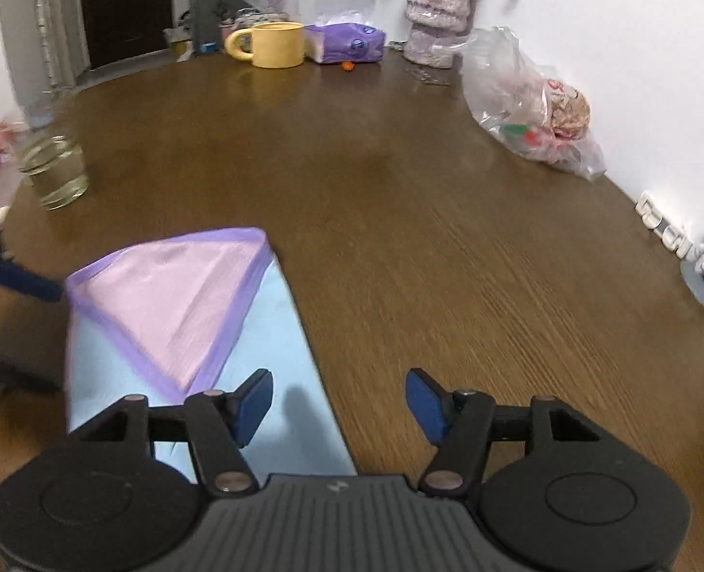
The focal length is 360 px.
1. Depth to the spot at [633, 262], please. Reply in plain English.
In this image, the depth of the spot at [633, 262] is roughly 304 mm.
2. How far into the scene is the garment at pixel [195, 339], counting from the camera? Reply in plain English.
The garment at pixel [195, 339] has a depth from the camera of 198 mm.
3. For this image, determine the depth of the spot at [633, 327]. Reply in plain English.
In camera coordinates, the spot at [633, 327] has a depth of 244 mm.
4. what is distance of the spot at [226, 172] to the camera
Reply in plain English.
The distance between the camera and the spot at [226, 172] comes out to 310 mm.
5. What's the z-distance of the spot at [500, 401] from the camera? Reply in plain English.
In this image, the depth of the spot at [500, 401] is roughly 193 mm.
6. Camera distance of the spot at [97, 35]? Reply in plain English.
The distance from the camera to the spot at [97, 35] is 2458 mm.
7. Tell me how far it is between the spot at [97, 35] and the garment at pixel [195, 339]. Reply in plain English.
A straight line from the spot at [97, 35] to the garment at pixel [195, 339] would be 4440 mm long.
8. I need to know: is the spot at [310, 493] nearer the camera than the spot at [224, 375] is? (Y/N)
Y
